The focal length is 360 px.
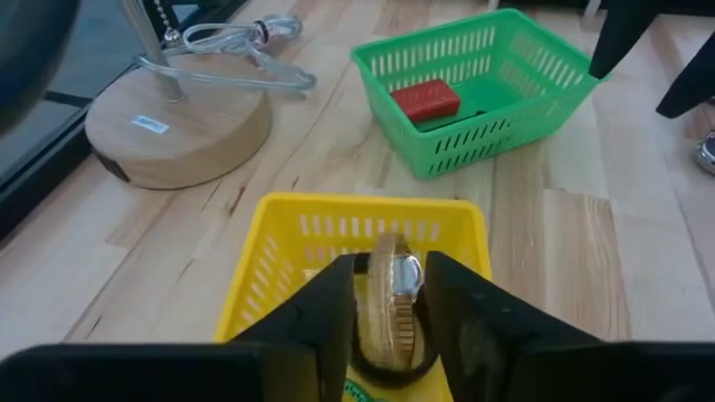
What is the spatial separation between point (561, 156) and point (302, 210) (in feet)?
0.681

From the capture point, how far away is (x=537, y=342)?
57 millimetres

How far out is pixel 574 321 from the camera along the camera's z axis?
0.199 m

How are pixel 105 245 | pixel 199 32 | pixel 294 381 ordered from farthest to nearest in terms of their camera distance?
pixel 199 32 → pixel 105 245 → pixel 294 381

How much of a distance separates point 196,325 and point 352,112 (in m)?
0.208

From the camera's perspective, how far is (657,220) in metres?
0.237

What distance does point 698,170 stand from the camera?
0.857ft

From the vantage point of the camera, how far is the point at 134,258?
0.236m

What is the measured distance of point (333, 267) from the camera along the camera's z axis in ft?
0.305

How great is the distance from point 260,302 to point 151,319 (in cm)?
8.4

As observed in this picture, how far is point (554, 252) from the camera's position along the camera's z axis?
225 mm

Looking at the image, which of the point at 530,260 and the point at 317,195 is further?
the point at 530,260

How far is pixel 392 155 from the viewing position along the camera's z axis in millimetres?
284

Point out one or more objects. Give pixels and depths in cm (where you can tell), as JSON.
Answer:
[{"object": "green plastic slatted basket", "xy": [475, 83], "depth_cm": 33.5}, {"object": "yellow plastic slatted basket", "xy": [358, 246]}]

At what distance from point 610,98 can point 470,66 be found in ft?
0.412

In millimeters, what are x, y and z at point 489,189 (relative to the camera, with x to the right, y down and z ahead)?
(93, -11, 259)

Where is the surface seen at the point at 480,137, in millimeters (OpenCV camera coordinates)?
(83, -46, 247)

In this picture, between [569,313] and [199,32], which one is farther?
[199,32]
